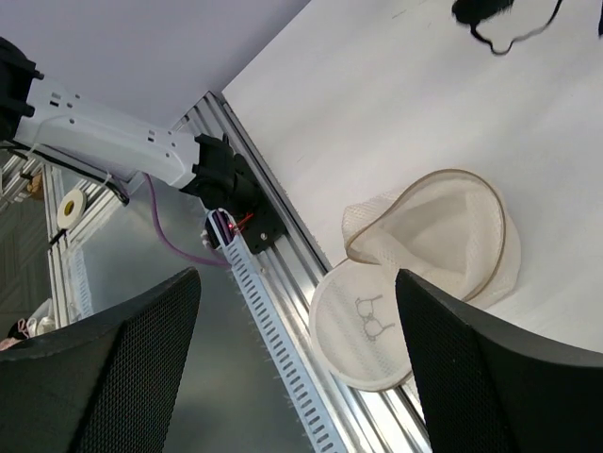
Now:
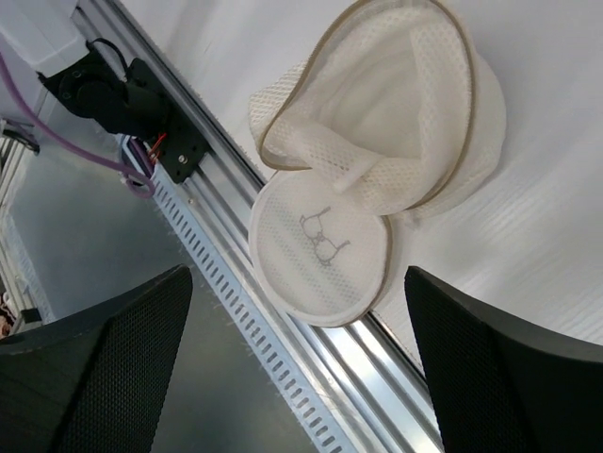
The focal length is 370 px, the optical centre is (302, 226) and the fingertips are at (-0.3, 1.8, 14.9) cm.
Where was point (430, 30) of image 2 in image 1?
[479, 195]
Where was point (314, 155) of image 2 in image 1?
[386, 256]
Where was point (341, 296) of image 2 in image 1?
[380, 367]
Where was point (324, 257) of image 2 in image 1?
[371, 333]
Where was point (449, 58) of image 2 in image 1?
[490, 214]
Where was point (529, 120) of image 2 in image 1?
[537, 261]
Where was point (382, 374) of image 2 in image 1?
[408, 440]
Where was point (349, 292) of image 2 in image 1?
[388, 364]
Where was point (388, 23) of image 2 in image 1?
[453, 185]
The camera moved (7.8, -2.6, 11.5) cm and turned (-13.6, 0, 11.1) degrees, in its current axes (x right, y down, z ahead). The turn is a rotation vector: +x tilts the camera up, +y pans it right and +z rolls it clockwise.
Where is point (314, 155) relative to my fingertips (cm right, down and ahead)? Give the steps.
Same point in image 1: (386, 256)
Lens distortion: small
Corrected for the turn = (386, 256) rotated by (13.6, 0, -11.1) degrees = (383, 151)
Shift in x = 383 − 314 = 69 px
Pixels from centre = 383 − 302 = 81 px
Depth = (focal length × move right − pixels from centre × move ahead) ÷ shift = (370 × 7.8 − 81 × 11.5) ÷ 69 = (2886 − 931.5) ÷ 69 = 1954.5 ÷ 69 = 28.3 cm
Right of the camera = (x − centre x) × depth ÷ focal length = (314 − 302) × 28.3 ÷ 370 = 0.9 cm
Down from the camera = (y − centre y) × depth ÷ focal length = (155 − 226) × 28.3 ÷ 370 = -5.4 cm
Offset = (right, down, depth) − fingertips = (0.9, -5.4, 28.3) − (-0.3, 1.8, 14.9) = (1.2, -7.2, 13.4) cm
Between the fingers? no
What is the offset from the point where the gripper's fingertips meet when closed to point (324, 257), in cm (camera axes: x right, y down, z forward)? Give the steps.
Same point in image 1: (371, 333)
Lens distortion: small
Corrected for the turn = (371, 333) rotated by (13.6, 0, -11.1) degrees = (379, 228)
Shift in x = 379 − 324 = 55 px
Pixels from centre = 379 − 302 = 77 px
Depth = (focal length × move right − pixels from centre × move ahead) ÷ shift = (370 × 7.8 − 77 × 11.5) ÷ 55 = (2886 − 885.5) ÷ 55 = 2000.5 ÷ 55 = 36.4 cm
Right of the camera = (x − centre x) × depth ÷ focal length = (324 − 302) × 36.4 ÷ 370 = 2.2 cm
Down from the camera = (y − centre y) × depth ÷ focal length = (257 − 226) × 36.4 ÷ 370 = 3.0 cm
Offset = (right, down, depth) − fingertips = (2.2, 3.0, 36.4) − (-0.3, 1.8, 14.9) = (2.5, 1.2, 21.5) cm
Between the fingers? no
